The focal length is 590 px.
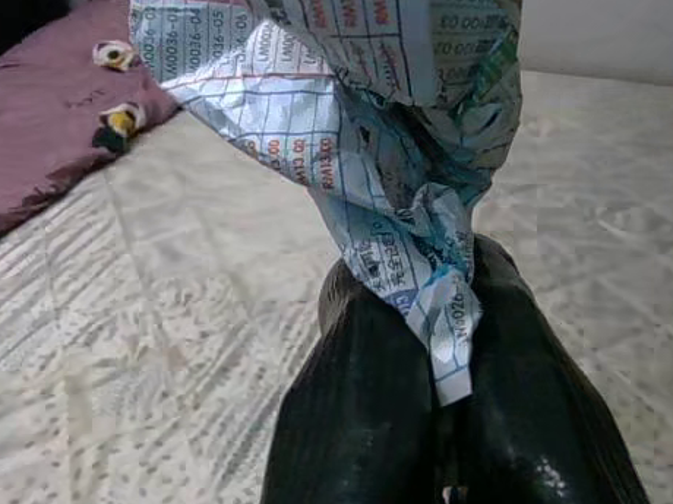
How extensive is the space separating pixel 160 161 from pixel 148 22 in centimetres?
91.6

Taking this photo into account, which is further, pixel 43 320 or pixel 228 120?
pixel 43 320

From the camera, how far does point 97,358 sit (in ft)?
2.021

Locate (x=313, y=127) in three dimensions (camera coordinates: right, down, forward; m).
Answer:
(-0.003, -0.014, 0.069)

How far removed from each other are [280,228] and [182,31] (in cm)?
71.2

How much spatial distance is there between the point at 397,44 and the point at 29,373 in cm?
63.8

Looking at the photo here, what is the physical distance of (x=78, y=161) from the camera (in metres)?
0.913

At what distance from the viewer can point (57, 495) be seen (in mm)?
497

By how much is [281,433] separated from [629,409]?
556 mm

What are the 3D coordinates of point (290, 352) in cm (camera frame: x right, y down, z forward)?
(-4.5, 10.0, 60.6)

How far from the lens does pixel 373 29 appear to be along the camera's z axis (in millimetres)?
62

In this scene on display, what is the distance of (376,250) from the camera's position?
70 mm

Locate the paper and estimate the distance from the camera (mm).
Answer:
[343, 43], 63 mm

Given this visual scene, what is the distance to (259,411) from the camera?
1.805 ft

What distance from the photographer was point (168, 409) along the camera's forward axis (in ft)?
1.833

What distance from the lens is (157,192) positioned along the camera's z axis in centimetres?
87.6

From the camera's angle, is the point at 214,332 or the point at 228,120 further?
the point at 214,332

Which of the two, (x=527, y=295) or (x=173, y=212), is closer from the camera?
(x=527, y=295)
